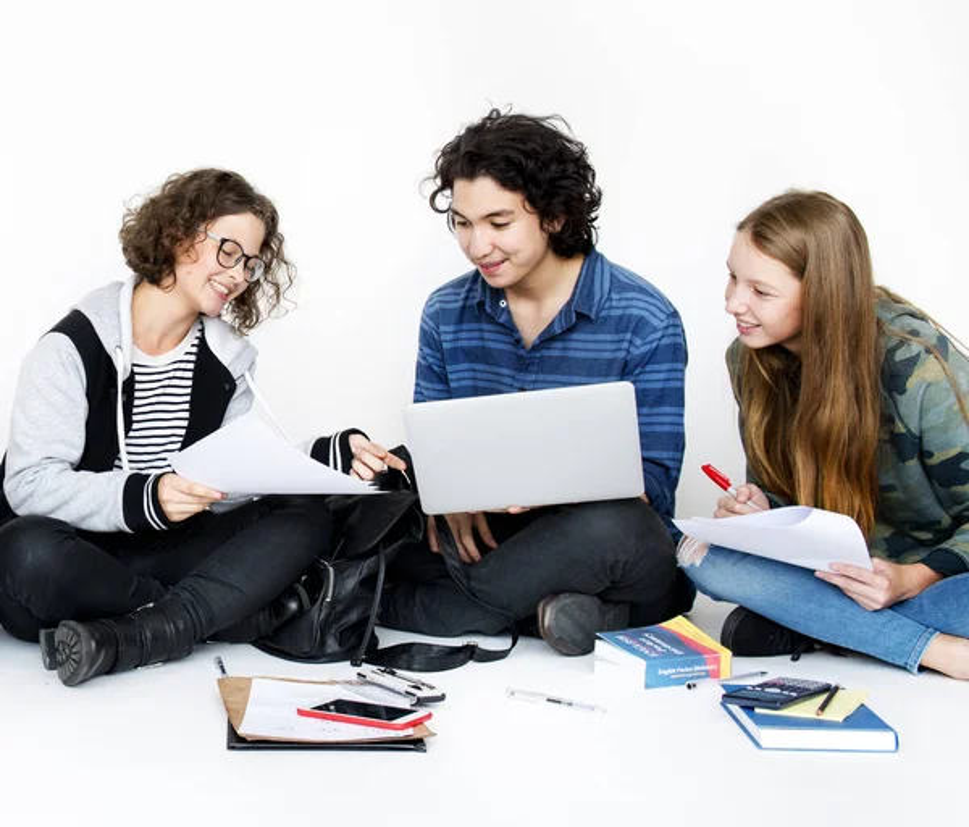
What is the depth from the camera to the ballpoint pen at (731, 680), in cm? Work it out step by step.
Edges: (685, 688), (768, 674)
Physical size across the line of sight ≈ 15.6 cm
Size in the image = sqrt((768 - 685)^2 + (688 - 674)^2) = 84 px
Focal length ≈ 1290 px
Distance = focal length * physical size / size in the image = 1290 * 15.6 / 84 = 239.6 cm
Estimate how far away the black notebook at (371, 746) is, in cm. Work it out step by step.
Edges: (227, 734), (425, 751)
Physical size across the line of sight ≈ 29.8 cm
Size in the image = sqrt((425 - 227)^2 + (751 - 734)^2) = 199 px
Distance = focal length * physical size / size in the image = 1290 * 29.8 / 199 = 193.2 cm
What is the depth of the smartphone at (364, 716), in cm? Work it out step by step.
Edges: (299, 708), (420, 725)
Physical size across the line of sight ≈ 18.9 cm
Size in the image = sqrt((420 - 299)^2 + (725 - 708)^2) = 122 px
Distance = focal length * physical size / size in the image = 1290 * 18.9 / 122 = 199.8 cm
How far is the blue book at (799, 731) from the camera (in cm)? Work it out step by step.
Edges: (739, 726), (894, 729)
Physical size across the line of sight ≈ 23.9 cm
Size in the image = sqrt((894 - 739)^2 + (729 - 726)^2) = 155 px
Distance = focal length * physical size / size in the image = 1290 * 23.9 / 155 = 198.9 cm
